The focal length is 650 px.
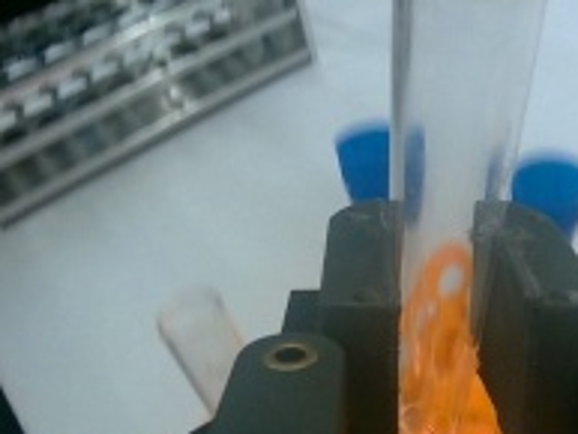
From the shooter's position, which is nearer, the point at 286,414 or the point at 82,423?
the point at 286,414

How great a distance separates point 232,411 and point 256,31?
0.410 meters

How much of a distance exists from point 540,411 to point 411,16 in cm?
4.9

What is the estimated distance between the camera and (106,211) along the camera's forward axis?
399 mm

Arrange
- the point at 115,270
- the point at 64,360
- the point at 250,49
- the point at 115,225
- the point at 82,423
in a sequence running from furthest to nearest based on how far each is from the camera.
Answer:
1. the point at 250,49
2. the point at 115,225
3. the point at 115,270
4. the point at 64,360
5. the point at 82,423

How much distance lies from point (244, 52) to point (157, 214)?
0.138m

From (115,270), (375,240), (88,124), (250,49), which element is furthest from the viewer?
(250,49)

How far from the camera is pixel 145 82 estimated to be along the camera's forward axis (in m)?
0.425

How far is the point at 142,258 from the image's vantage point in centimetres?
35.7

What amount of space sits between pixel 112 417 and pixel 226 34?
0.263m

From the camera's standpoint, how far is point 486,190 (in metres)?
0.075

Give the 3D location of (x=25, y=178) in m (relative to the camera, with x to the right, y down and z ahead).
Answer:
(-0.154, -0.022, 0.416)

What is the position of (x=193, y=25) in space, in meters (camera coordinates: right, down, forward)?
(-0.059, -0.123, 0.442)

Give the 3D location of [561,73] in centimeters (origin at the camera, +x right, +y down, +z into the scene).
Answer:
(17.0, -9.0, 39.2)

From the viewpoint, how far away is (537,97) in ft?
1.241

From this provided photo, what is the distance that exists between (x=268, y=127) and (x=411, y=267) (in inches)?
13.78

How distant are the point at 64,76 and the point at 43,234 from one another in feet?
0.298

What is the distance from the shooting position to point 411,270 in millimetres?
84

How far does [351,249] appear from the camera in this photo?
3.50 inches

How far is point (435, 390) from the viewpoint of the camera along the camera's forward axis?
0.094 metres

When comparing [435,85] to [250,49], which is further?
[250,49]

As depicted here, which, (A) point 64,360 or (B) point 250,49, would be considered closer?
(A) point 64,360

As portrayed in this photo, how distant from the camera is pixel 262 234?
13.64 inches
